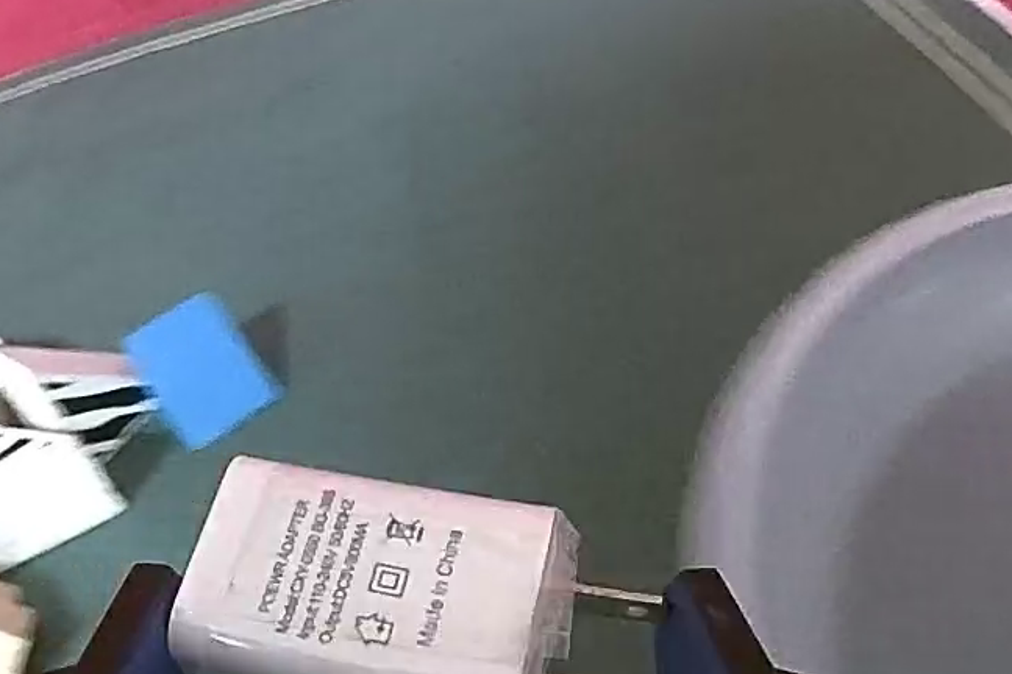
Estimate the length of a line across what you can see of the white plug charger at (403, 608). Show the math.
Physical span ≈ 4.6 cm
Edges: (186, 573), (568, 636)
Span in the image = √((568 - 186)² + (636 - 573)²) = 387 px
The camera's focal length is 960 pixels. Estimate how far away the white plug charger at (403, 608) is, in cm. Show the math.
Distance from the camera = focal length × physical span / span in the image = 960 × 4.6 / 387 = 11.4 cm
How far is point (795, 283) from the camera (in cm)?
26.1
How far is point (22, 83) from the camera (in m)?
0.56
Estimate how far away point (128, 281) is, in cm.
34.8
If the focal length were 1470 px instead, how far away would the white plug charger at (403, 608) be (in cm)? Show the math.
Distance from the camera = focal length × physical span / span in the image = 1470 × 4.6 / 387 = 17.5 cm
